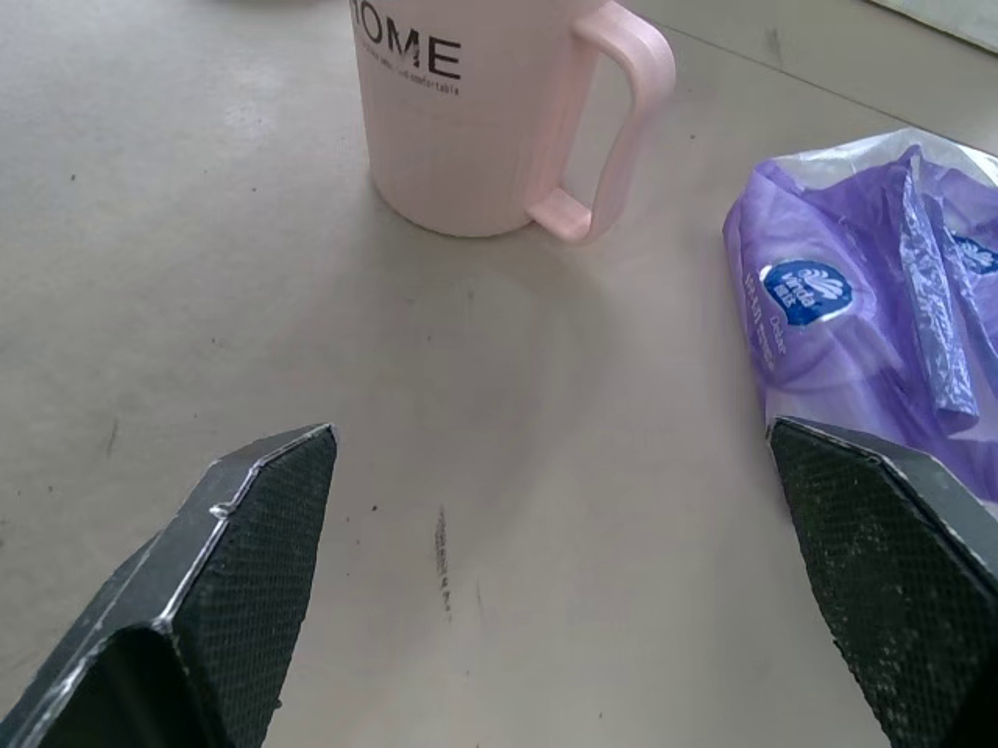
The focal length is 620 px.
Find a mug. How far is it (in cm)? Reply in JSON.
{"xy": [473, 84], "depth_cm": 16.1}
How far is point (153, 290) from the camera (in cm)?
19.3
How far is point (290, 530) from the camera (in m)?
0.082
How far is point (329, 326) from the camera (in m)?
0.192
